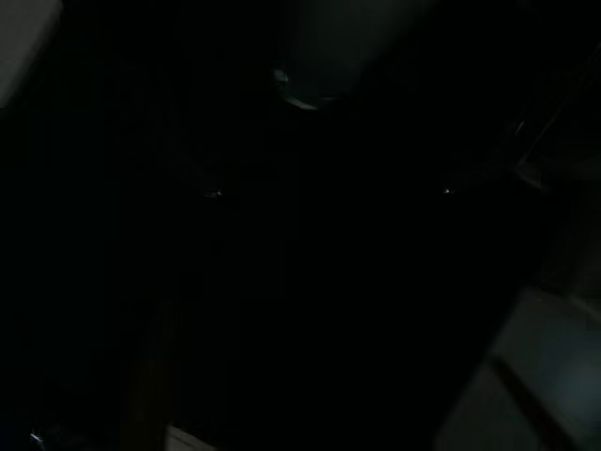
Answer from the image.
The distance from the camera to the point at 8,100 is 622 mm.
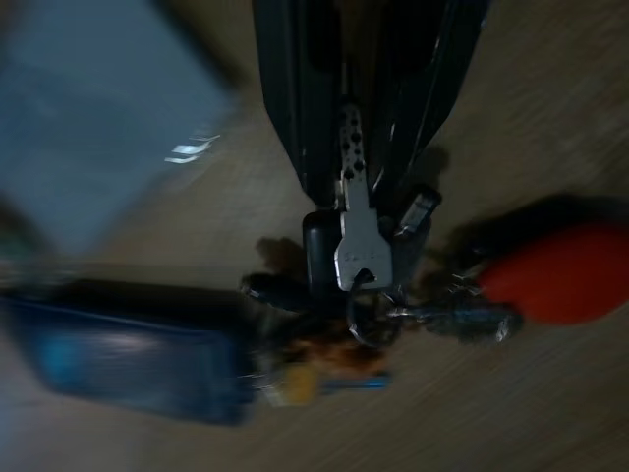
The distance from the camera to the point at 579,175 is 113 mm.
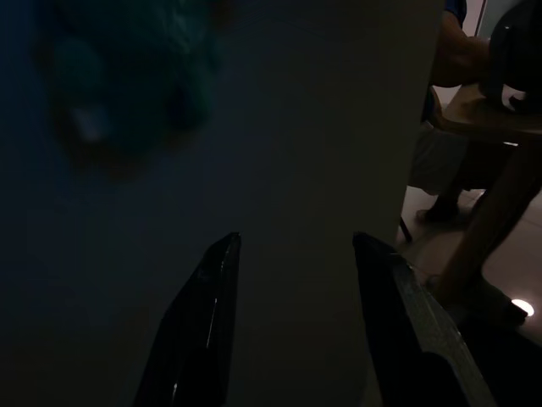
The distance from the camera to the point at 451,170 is 883 mm.
